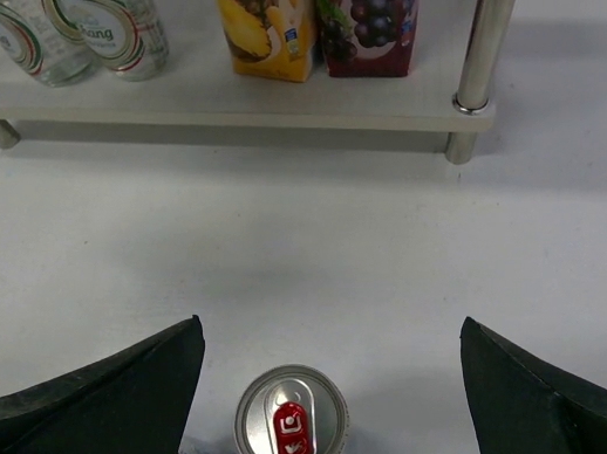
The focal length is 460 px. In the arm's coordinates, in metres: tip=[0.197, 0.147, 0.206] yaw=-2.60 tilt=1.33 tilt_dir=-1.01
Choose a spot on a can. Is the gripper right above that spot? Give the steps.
Can: pixel (293, 415)
Spot straight below the gripper: (362, 425)
Gap right in the picture ~ -0.024 m
Gap up in the picture ~ -0.015 m, after correcting for the viewing angle (in raw pixels, the point is above the landing spot)
Picture right, in the arm's axes = (cos(yaw), sin(yaw)) = (cos(-2.60), sin(-2.60)) = (-0.857, -0.516)
Picture up, in the arm's axes = (-sin(yaw), cos(yaw)) = (0.516, -0.857)
Move = gap right * picture right + gap up * picture up = -0.024 * (-0.857, -0.516) + (-0.015) * (0.516, -0.857) = (0.013, 0.025) m
Target = tip + move = (0.197, 0.147) + (0.013, 0.025) = (0.210, 0.172) m
Distance to move = sqrt(0.013**2 + 0.025**2) = 0.028 m
Lined up (within 0.02 m)? 0.028 >= 0.02, so no
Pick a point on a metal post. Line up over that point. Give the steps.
Metal post: pixel (475, 61)
Spot straight below the gripper: (362, 425)
Gap right in the picture ~ 0.090 m
Gap up in the picture ~ 0.240 m
Picture right, in the arm's axes = (cos(yaw), sin(yaw)) = (cos(-2.60), sin(-2.60)) = (-0.857, -0.516)
Picture up, in the arm's axes = (-sin(yaw), cos(yaw)) = (0.516, -0.857)
Move = gap right * picture right + gap up * picture up = 0.090 * (-0.857, -0.516) + 0.240 * (0.516, -0.857) = (0.047, -0.252) m
Target = tip + move = (0.197, 0.147) + (0.047, -0.252) = (0.244, -0.105) m
Distance to move = sqrt(0.047**2 + (-0.252)**2) = 0.256 m
Lined up before the move (within 0.02 m)? 0.256 >= 0.02, so no
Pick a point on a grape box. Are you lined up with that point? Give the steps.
Grape box: pixel (366, 32)
Spot straight below the gripper: (362, 425)
Gap right in the picture ~ 0.012 m
Gap up in the picture ~ 0.272 m
Picture right, in the arm's axes = (cos(yaw), sin(yaw)) = (cos(-2.60), sin(-2.60)) = (-0.857, -0.516)
Picture up, in the arm's axes = (-sin(yaw), cos(yaw)) = (0.516, -0.857)
Move = gap right * picture right + gap up * picture up = 0.012 * (-0.857, -0.516) + 0.272 * (0.516, -0.857) = (0.130, -0.239) m
Target = tip + move = (0.197, 0.147) + (0.130, -0.239) = (0.327, -0.092) m
Distance to move = sqrt(0.130**2 + (-0.239)**2) = 0.272 m
Lined up (within 0.02 m)? 0.272 >= 0.02, so no
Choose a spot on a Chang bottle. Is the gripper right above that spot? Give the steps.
Chang bottle: pixel (43, 43)
Spot straight below the gripper: (362, 425)
Gap right in the picture ~ -0.249 m
Gap up in the picture ~ 0.281 m
Picture right, in the arm's axes = (cos(yaw), sin(yaw)) = (cos(-2.60), sin(-2.60)) = (-0.857, -0.516)
Picture up, in the arm's axes = (-sin(yaw), cos(yaw)) = (0.516, -0.857)
Move = gap right * picture right + gap up * picture up = -0.249 * (-0.857, -0.516) + 0.281 * (0.516, -0.857) = (0.358, -0.112) m
Target = tip + move = (0.197, 0.147) + (0.358, -0.112) = (0.555, 0.035) m
Distance to move = sqrt(0.358**2 + (-0.112)**2) = 0.375 m
Lined up (within 0.02 m)? 0.375 >= 0.02, so no
